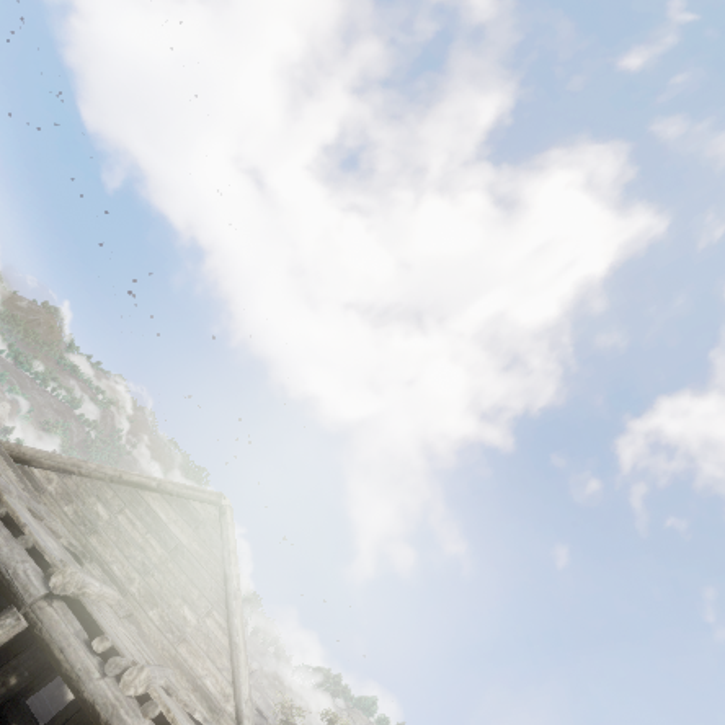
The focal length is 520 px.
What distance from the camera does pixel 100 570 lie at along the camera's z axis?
31.5ft

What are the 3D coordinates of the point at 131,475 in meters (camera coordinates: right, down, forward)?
(-5.29, 2.65, 11.26)

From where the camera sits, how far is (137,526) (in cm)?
1067

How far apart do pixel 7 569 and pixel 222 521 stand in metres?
4.64

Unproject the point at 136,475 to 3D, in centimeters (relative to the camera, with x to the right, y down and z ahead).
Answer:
(-520, 266, 1130)

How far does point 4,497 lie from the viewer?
809 centimetres

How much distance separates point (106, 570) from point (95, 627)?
1.22 metres

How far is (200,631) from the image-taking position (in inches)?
380

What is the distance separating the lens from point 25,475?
35.2ft

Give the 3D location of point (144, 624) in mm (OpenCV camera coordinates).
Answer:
(-4320, 5217, 9449)

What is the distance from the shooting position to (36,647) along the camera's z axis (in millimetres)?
8092

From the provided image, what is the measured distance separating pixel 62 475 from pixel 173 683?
5344 millimetres

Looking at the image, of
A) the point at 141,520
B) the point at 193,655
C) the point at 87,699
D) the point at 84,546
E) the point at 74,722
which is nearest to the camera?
the point at 87,699

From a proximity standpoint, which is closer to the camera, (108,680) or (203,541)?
(108,680)

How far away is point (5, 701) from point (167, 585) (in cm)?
322

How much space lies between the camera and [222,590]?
10.3 metres

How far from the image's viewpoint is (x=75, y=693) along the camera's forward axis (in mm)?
6677

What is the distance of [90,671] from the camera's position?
6793 millimetres

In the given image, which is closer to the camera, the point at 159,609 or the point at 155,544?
the point at 159,609

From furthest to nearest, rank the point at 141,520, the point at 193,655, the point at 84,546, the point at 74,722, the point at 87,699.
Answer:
the point at 141,520 > the point at 84,546 > the point at 193,655 > the point at 74,722 > the point at 87,699

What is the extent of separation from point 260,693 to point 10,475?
23.2m

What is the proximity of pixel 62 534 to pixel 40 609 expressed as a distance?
297cm

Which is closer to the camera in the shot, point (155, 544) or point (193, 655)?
point (193, 655)
